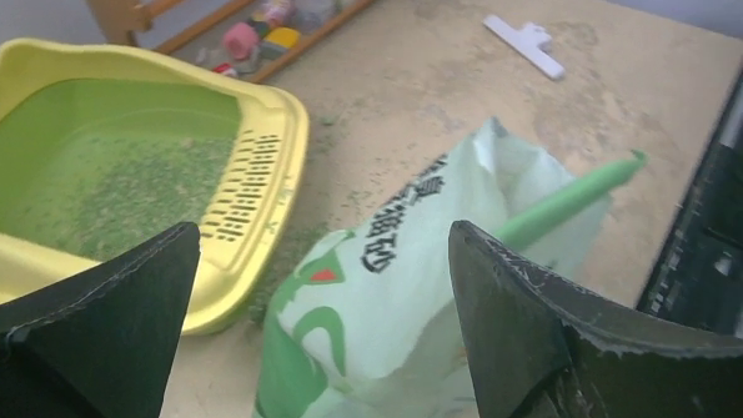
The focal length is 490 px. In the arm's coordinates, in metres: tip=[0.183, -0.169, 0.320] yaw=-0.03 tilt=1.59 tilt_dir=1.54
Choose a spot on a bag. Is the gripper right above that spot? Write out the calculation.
Bag: at (366, 368)
Where the gripper would land: (361, 386)
Error right in the picture ≈ 0.003 m
Error up in the picture ≈ 0.008 m
Picture right, in the arm's axes = (cos(yaw), sin(yaw)) = (cos(-0.03), sin(-0.03)) = (1.000, -0.030)
Picture up, in the arm's axes = (-sin(yaw), cos(yaw)) = (0.030, 1.000)
Move = error right × picture right + error up × picture up = 0.003 × (1.000, -0.030) + 0.008 × (0.030, 1.000) = (0.003, 0.008) m
Target = tip + move = (0.183, -0.169) + (0.003, 0.008) = (0.186, -0.161) m
Distance to move = √(0.003² + 0.008²) = 0.009 m
Lined up (within 0.02 m)? 0.009 < 0.02, so yes
